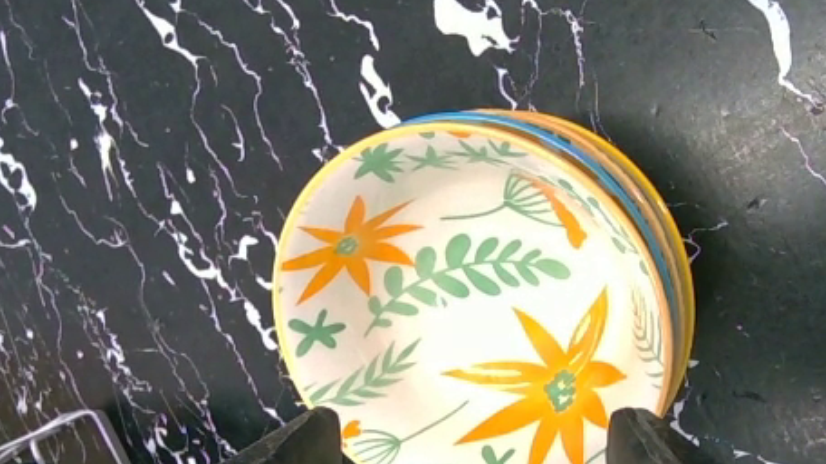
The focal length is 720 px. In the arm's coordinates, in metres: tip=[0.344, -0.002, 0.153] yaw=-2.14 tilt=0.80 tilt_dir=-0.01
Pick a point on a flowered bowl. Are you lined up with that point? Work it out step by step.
Flowered bowl: pixel (471, 305)
Going straight down, the gripper lands at: (609, 339)
Gap right in the image ≈ -0.051 m
Gap up in the image ≈ 0.006 m
Image right, in the arm's axes = (cos(yaw), sin(yaw)) = (cos(-2.14), sin(-2.14)) = (-0.539, -0.842)
Image up, in the arm's axes = (-sin(yaw), cos(yaw)) = (0.842, -0.539)
Move = gap right * image right + gap up * image up = -0.051 * (-0.539, -0.842) + 0.006 * (0.842, -0.539) = (0.033, 0.040) m
New position = tip + move = (0.344, -0.002) + (0.033, 0.040) = (0.377, 0.038) m
Distance to move = sqrt(0.033^2 + 0.040^2) = 0.052 m
Lined up (within 0.02 m)? 0.052 >= 0.02, so no
